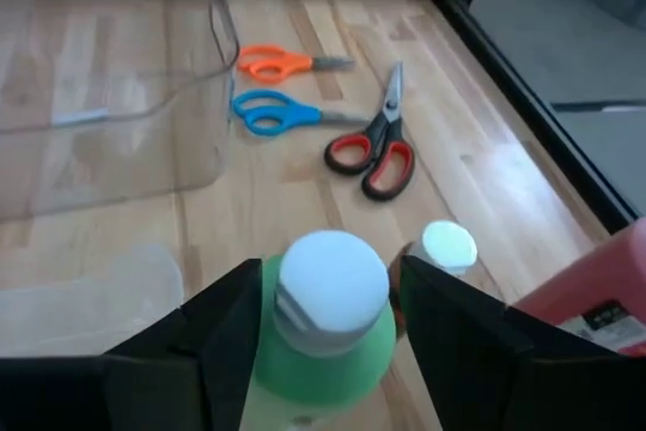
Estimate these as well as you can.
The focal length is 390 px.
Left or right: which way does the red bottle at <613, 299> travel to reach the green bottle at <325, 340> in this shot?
Left
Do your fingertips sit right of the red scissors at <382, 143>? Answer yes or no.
No
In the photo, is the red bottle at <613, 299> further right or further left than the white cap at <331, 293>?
Right
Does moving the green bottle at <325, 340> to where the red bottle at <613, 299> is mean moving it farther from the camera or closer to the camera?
Farther
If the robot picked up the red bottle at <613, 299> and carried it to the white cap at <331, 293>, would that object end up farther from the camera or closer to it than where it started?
Closer
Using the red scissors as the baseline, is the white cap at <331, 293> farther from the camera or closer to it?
Closer
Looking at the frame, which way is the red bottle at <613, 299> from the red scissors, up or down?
Down
